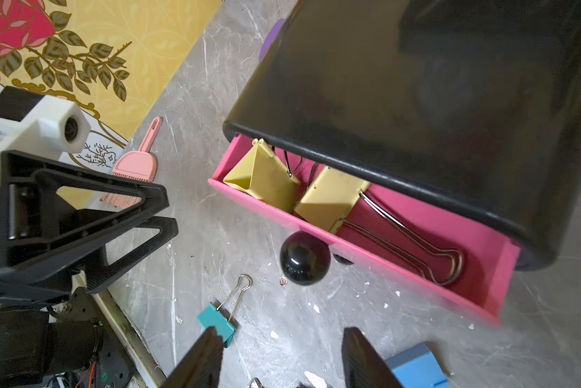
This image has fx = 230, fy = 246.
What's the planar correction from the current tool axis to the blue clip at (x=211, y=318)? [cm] To center the blue clip at (x=211, y=318) on the tool axis, the gripper moves 8.7 centimeters to the left and 16.9 centimeters down.
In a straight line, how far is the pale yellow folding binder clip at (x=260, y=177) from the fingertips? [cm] It measures 8.3 centimeters.
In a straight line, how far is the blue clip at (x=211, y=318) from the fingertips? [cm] It measures 24.0 centimeters.
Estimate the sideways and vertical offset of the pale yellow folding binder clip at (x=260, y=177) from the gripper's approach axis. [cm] It's 1.2 centimeters to the left and 3.8 centimeters up.
